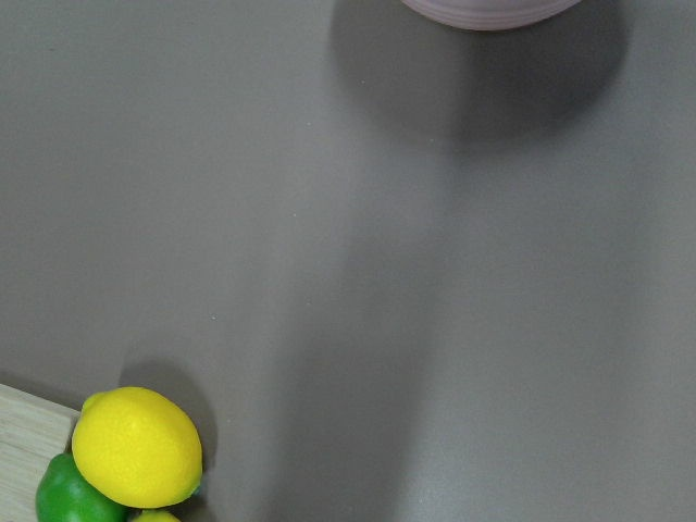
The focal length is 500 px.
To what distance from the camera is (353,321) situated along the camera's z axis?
0.349m

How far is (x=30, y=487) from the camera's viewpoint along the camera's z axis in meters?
0.365

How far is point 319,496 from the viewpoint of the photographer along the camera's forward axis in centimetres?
34.2

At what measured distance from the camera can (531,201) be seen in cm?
33.6

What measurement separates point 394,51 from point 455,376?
0.233 meters

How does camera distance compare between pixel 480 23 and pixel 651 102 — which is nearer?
pixel 480 23

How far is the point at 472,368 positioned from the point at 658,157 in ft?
0.598

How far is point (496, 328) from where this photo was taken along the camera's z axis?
332 millimetres

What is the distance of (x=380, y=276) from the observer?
34.9cm

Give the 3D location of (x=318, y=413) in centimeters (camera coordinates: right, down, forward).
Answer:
(-2.2, 10.7, 34.7)

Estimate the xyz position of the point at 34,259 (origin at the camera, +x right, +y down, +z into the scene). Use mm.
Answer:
(-250, 0, 398)

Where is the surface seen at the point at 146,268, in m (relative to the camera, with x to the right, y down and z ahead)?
(-0.154, 0.007, 0.381)

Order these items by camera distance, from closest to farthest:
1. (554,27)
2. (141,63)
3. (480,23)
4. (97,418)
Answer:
(480,23) → (97,418) → (554,27) → (141,63)

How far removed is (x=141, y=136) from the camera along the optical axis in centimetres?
39.2

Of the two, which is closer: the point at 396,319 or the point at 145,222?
the point at 396,319

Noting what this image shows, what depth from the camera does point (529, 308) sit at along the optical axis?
33.0 centimetres

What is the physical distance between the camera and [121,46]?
40.3 cm

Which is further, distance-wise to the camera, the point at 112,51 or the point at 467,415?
the point at 112,51

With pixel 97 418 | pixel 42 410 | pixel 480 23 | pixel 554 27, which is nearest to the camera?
pixel 480 23

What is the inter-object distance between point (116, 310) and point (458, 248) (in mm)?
258

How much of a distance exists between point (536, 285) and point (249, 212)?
207 mm

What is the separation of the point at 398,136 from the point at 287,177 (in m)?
0.085

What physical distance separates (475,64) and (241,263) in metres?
0.218
